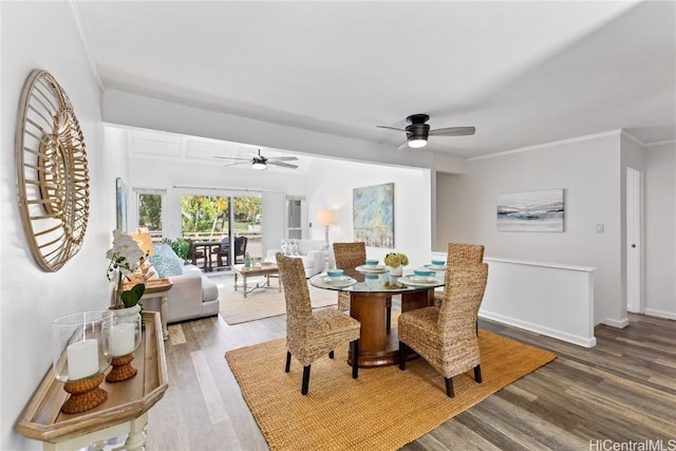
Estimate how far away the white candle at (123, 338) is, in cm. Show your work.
Endpoints: (122, 322), (122, 356)
Actual size ~ 12.8 cm
Size in the image = 356 - 322 = 34 px
Focal length ~ 310 px
Depth = focal length * actual size / size in the image = 310 * 12.8 / 34 = 116.7 cm
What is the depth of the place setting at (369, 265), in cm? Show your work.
Endpoints: (355, 269), (387, 269)
Actual size ~ 35.0 cm
Size in the image = 387 - 355 = 32 px
Depth = focal length * actual size / size in the image = 310 * 35.0 / 32 = 339.1 cm
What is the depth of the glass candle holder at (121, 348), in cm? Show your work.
Endpoints: (125, 307), (122, 381)
Actual size ~ 28.2 cm
Size in the image = sqrt((125 - 122)**2 + (381 - 307)**2) = 74 px
Depth = focal length * actual size / size in the image = 310 * 28.2 / 74 = 118.1 cm
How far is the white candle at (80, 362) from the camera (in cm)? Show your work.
Endpoints: (83, 339), (83, 378)
Actual size ~ 12.3 cm
Size in the image = 378 - 339 = 39 px
Depth = focal length * actual size / size in the image = 310 * 12.3 / 39 = 97.8 cm
